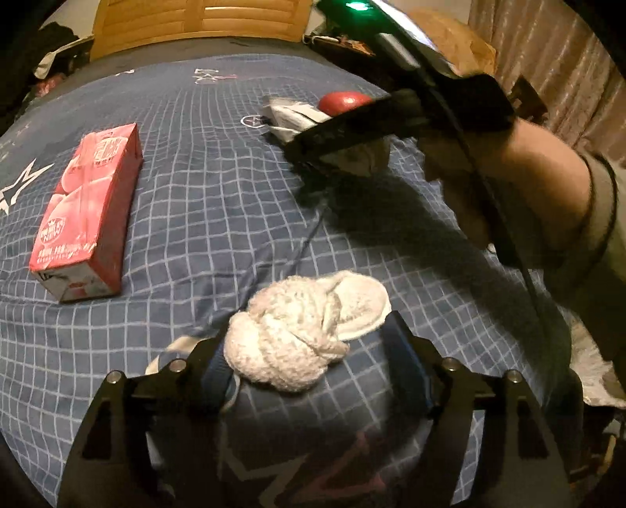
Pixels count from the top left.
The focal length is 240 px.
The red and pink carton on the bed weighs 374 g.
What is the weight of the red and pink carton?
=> 374 g
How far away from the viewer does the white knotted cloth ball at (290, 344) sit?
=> About 3.4 inches.
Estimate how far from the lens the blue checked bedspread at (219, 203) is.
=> Approximately 5.8 inches.
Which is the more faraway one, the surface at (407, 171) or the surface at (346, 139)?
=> The surface at (407, 171) lies farther out.
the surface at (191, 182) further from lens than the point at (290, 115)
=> no
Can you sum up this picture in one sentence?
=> My gripper is around a bundled white cloth on a blue checked bed cover, while a person's hand holds another black device nearby.
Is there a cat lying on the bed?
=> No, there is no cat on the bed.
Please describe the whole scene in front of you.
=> I see a bed with a blue cover patterned with white grid lines and stars, and a red and pink carton standing on its left side. A white knotted cloth is between my black gripper jaws, and on the right a person's hand holds a black device with a green light. Behind the bed are a wooden panel and a brownish curtain.
